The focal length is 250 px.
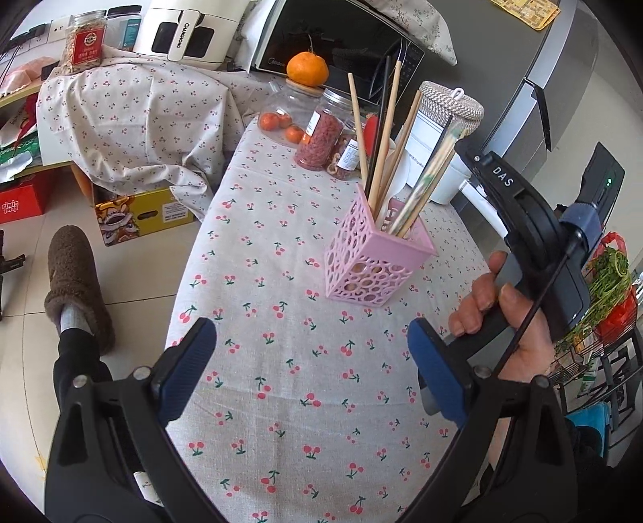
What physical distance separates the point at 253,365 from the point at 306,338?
2.24 inches

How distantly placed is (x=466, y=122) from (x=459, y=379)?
1.856 ft

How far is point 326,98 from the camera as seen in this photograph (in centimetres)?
33.8

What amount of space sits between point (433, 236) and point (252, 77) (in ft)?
1.768

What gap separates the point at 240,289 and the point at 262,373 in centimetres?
8.2

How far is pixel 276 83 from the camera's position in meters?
0.450

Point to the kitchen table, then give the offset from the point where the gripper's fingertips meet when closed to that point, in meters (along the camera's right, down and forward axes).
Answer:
(306, 402), offset (-0.004, 0.085, 0.042)

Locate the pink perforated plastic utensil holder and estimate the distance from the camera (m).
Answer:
(376, 260), 0.215 m

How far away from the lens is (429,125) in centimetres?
45.2

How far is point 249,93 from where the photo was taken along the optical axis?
1.557 feet

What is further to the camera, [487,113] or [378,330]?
[487,113]

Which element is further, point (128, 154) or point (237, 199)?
point (128, 154)

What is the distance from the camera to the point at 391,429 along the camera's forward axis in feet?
0.575

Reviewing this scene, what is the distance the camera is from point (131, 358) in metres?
0.367

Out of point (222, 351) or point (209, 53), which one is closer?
point (222, 351)

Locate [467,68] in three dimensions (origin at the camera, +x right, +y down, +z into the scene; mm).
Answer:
(528, -620, 526)

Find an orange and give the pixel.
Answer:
(308, 69)

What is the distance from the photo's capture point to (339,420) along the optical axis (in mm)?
170

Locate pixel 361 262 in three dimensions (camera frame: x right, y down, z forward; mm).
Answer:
(46, 9, 219)

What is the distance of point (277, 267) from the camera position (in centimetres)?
25.9
